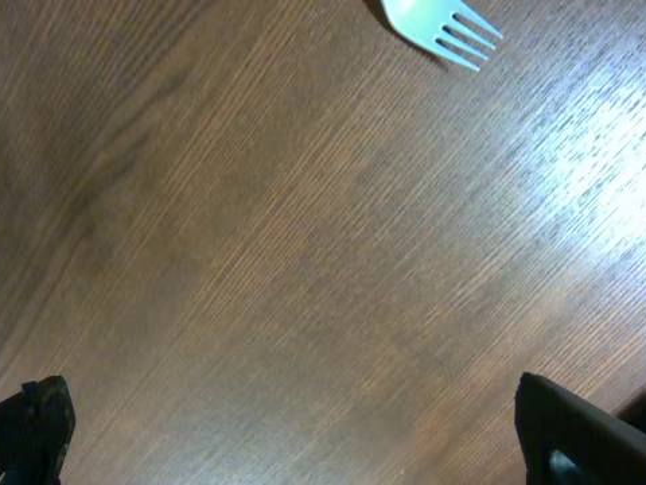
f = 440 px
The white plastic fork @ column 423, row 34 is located 18.1 cm from the end effector's fingertips.
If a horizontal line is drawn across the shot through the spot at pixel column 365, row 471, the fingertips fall above it.
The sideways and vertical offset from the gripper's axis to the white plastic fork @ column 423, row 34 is 6.4 cm right and 7.5 cm up.
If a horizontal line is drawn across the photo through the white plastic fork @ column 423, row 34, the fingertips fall below it.
